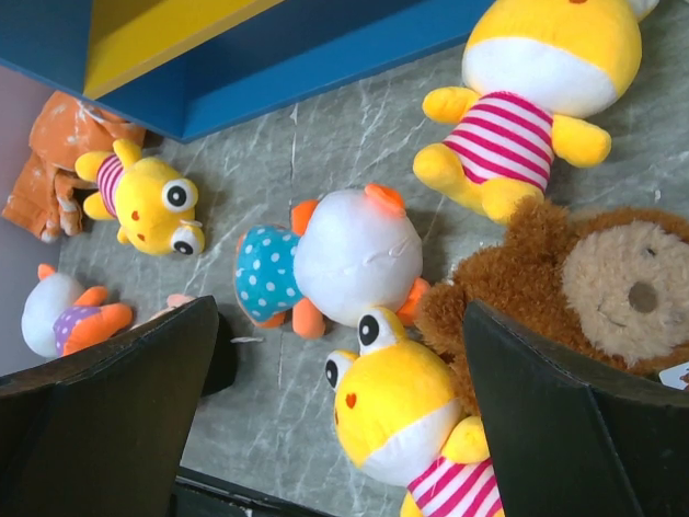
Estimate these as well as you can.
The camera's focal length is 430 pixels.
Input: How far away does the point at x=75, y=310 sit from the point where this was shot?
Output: 58.1 cm.
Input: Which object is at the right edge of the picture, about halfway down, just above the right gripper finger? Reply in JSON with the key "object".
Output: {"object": "fluffy brown plush toy"}
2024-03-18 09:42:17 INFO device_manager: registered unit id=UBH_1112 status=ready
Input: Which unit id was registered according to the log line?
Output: UBH_1112
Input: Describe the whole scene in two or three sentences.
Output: Several plush toys lie scattered on a grey, marble-patterned floor, including yellow frog-like toys in pink-and-white striped outfits, white-headed toys with orange limbs, and a fluffy brown one. A blue and yellow piece of furniture stands along the top, and two dark gripper fingers reach in from the bottom.
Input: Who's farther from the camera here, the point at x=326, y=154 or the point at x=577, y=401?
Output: The point at x=326, y=154.
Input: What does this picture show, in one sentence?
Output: It shows a gripper's view of assorted stuffed toys spread over a grey floor beside a piece of painted furniture.
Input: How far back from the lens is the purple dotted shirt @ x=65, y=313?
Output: 58.4 cm.
